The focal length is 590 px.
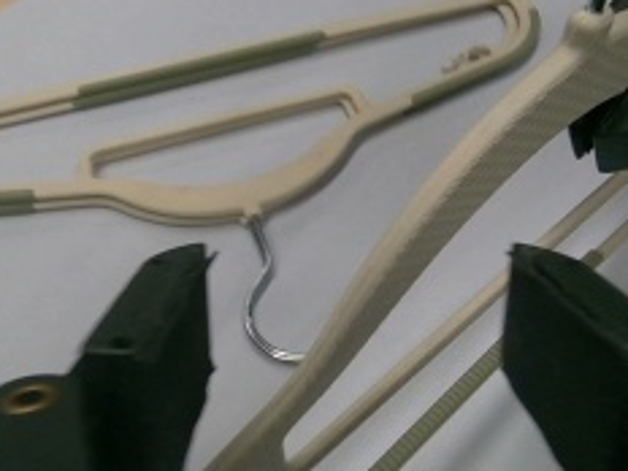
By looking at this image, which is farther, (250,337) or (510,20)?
(510,20)

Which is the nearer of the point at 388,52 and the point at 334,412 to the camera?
the point at 334,412

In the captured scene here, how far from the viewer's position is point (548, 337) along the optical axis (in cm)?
8.5

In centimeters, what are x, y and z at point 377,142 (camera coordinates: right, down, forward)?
(3.3, -4.9, 31.4)

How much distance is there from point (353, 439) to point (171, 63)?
24.5cm

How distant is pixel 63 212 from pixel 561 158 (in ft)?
0.827

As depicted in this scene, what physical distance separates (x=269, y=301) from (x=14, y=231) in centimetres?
13.4

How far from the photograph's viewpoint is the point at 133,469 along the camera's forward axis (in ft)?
0.249

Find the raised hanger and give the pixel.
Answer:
(456, 201)

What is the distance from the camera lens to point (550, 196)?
0.285m

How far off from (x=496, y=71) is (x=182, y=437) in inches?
12.46

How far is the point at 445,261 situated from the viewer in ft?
0.868

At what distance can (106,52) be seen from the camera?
373 millimetres

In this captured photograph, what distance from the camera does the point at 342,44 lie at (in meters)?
0.369

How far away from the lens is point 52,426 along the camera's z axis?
0.064 metres

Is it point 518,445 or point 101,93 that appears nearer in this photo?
point 518,445

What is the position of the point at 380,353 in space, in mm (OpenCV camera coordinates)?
(27, 48, 237)

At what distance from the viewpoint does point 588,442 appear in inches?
3.00
